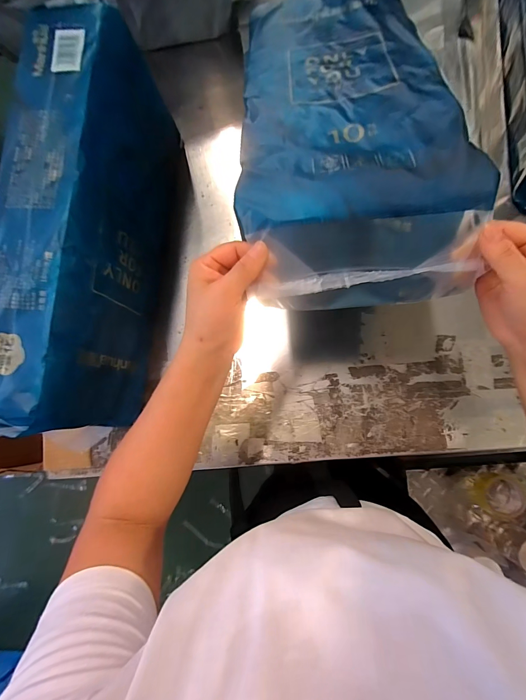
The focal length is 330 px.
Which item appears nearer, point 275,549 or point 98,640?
point 98,640

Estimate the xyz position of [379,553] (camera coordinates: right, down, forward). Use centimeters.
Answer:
(9.4, 16.6, 24.8)

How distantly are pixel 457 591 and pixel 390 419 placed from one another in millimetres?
334

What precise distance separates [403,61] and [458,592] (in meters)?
0.54

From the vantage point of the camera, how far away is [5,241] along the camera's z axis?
42.5 cm

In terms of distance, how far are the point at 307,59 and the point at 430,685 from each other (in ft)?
2.08

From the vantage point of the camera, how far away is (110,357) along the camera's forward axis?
19.42 inches

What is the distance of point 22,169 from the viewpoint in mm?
438

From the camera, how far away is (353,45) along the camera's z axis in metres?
0.47

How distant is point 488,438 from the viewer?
0.51m

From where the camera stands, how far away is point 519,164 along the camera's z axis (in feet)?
1.82

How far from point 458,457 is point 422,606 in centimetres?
66.9

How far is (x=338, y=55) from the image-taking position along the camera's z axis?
0.46m

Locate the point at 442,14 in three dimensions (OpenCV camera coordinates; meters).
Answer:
(0.301, -0.550, 0.610)

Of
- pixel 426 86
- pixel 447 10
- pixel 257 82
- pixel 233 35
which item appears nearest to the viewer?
pixel 426 86

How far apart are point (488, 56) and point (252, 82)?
509 mm

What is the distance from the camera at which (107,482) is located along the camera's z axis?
0.31 metres

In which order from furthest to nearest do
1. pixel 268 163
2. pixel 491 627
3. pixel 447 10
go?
pixel 447 10
pixel 268 163
pixel 491 627

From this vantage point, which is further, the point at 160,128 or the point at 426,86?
the point at 160,128

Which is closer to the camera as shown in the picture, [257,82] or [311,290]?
[311,290]

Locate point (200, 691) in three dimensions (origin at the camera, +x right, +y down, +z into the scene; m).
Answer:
(-0.035, 0.195, 0.168)

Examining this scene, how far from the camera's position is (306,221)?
11.17 inches

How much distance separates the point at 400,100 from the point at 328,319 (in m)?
0.29
